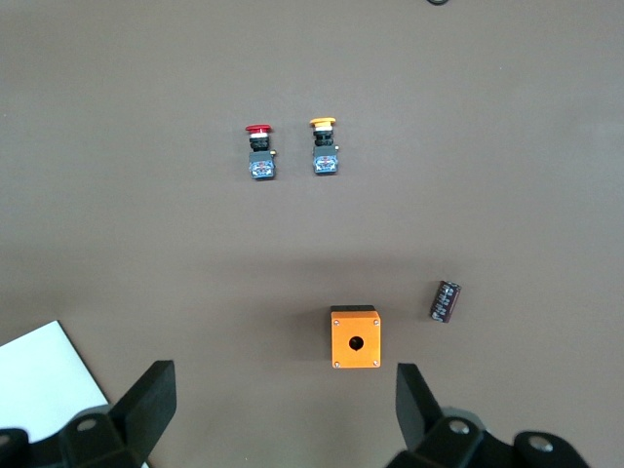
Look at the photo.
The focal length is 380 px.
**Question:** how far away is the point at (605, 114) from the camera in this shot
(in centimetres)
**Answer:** roughly 57.3 cm

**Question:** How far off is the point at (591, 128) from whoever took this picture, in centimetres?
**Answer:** roughly 57.6 cm

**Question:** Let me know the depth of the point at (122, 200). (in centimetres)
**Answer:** roughly 59.6 cm

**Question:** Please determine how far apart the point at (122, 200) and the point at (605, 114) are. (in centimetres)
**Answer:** roughly 76.3 cm

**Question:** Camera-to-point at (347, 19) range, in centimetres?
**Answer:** roughly 55.8 cm

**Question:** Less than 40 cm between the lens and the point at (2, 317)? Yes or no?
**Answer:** no

